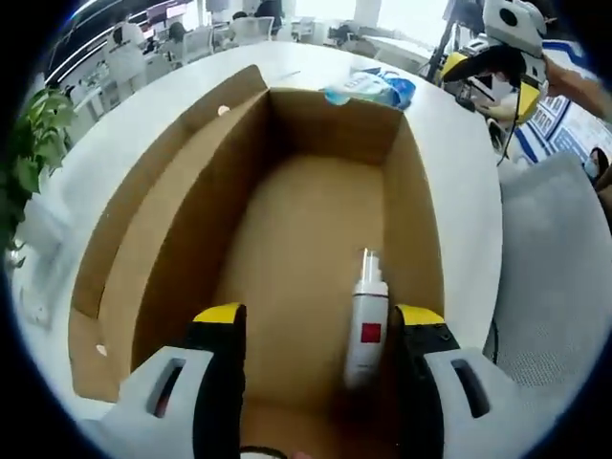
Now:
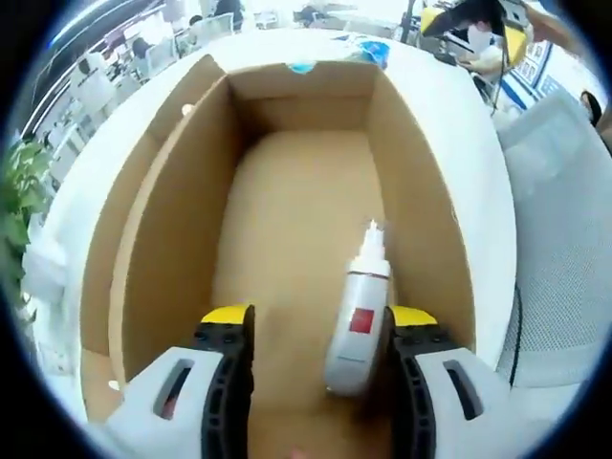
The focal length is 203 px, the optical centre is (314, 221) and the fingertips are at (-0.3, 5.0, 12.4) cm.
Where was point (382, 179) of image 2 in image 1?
[387, 216]
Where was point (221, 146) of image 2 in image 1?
[252, 156]
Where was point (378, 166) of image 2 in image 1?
[386, 204]
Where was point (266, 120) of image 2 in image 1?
[295, 138]
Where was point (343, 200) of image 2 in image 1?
[351, 229]
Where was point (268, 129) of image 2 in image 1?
[295, 147]
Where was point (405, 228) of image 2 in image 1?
[400, 261]
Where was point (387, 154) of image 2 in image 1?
[396, 195]
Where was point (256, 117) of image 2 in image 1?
[287, 133]
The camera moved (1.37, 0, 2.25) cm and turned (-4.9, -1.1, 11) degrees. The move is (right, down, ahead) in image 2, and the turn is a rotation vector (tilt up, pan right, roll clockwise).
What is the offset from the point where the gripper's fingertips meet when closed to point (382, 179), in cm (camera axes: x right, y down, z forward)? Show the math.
Same point in image 1: (387, 216)
Lens distortion: small
With the camera's turn undone = (387, 216) rotated by (4.9, 1.1, -11) degrees = (388, 184)
Shift in x = 388 − 382 = 6 px, too small to triangulate
Depth by eye ≈ 17.7 cm
Right of the camera ≈ 6.2 cm
Down from the camera ≈ -3.9 cm
Offset = (right, down, depth) − fingertips = (6.2, -3.9, 17.7) − (-0.3, 5.0, 12.4) = (6.5, -8.9, 5.3) cm
Between the fingers? no
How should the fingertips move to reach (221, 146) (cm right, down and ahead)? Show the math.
Same point in image 1: (252, 156)
Lens distortion: too large to triangulate
Depth by eye ≈ 16.7 cm
Right of the camera ≈ -8.8 cm
Down from the camera ≈ -7.1 cm
Offset = (right, down, depth) − fingertips = (-8.8, -7.1, 16.7) − (-0.3, 5.0, 12.4) = (-8.5, -12.1, 4.3) cm
Between the fingers? no
